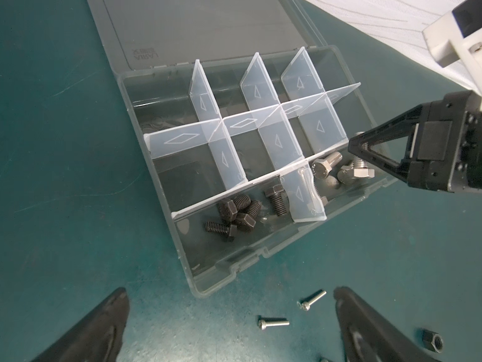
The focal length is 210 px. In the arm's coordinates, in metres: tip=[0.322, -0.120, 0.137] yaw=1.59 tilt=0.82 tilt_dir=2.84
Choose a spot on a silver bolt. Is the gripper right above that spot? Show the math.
Silver bolt: at (304, 305)
Going straight down, the gripper lands at: (196, 282)
Gap right in the image ≈ 0.130 m
Gap up in the image ≈ -0.033 m
Image right, in the arm's axes = (cos(yaw), sin(yaw)) = (cos(1.59), sin(1.59)) = (-0.019, 1.000)
Image up, in the arm's axes = (-sin(yaw), cos(yaw)) = (-1.000, -0.019)
Move = gap right · image right + gap up · image up = 0.130 · (-0.019, 1.000) + (-0.033) · (-1.000, -0.019) = (0.031, 0.131) m
Goal = tip + move = (0.322, -0.120) + (0.031, 0.131) = (0.353, 0.011) m
Length of the move = √(0.031² + 0.131²) = 0.135 m
Lined up (within 0.02 m)? 0.135 ≥ 0.02, so no
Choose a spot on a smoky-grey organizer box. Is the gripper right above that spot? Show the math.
Smoky-grey organizer box: at (235, 122)
Going straight down, the gripper lands at: (196, 282)
Gap right in the image ≈ 0.037 m
Gap up in the image ≈ 0.146 m
Image right, in the arm's axes = (cos(yaw), sin(yaw)) = (cos(1.59), sin(1.59)) = (-0.019, 1.000)
Image up, in the arm's axes = (-sin(yaw), cos(yaw)) = (-1.000, -0.019)
Move = gap right · image right + gap up · image up = 0.037 · (-0.019, 1.000) + 0.146 · (-1.000, -0.019) = (-0.147, 0.034) m
Goal = tip + move = (0.322, -0.120) + (-0.147, 0.034) = (0.175, -0.086) m
Length of the move = √((-0.147)² + 0.034²) = 0.151 m
Lined up (within 0.02 m)? 0.151 ≥ 0.02, so no
